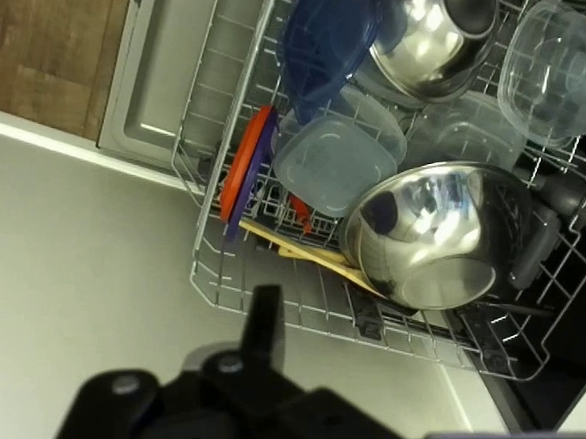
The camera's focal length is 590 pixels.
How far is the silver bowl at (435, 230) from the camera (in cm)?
86.3
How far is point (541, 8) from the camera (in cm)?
75.8
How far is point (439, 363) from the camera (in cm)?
92.1
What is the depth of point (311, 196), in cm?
81.6
